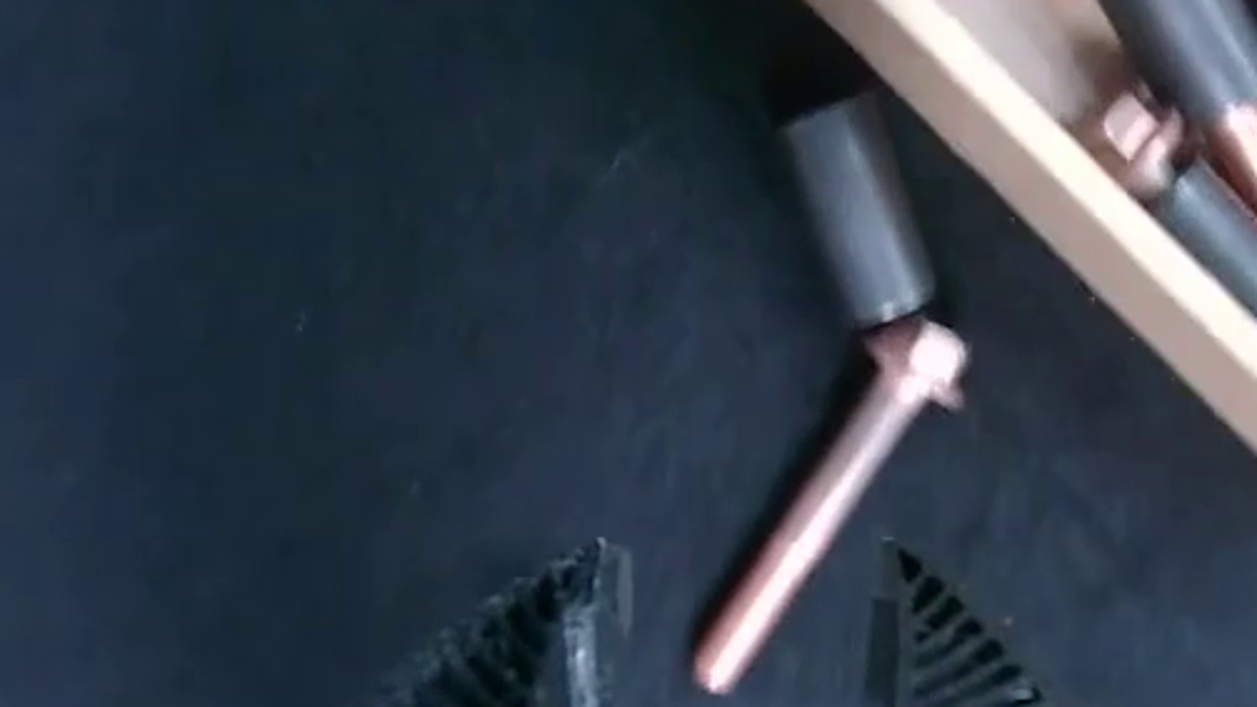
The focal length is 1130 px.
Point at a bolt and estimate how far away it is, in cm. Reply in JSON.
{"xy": [825, 513], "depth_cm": 20.4}
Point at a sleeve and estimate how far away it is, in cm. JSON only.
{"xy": [855, 206], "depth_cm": 19.0}
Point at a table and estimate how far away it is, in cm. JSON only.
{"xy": [193, 196], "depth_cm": 19.7}
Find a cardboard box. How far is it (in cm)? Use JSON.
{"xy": [1023, 143], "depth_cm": 15.6}
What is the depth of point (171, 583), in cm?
20.6
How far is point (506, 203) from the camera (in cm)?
20.1
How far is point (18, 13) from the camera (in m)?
0.191
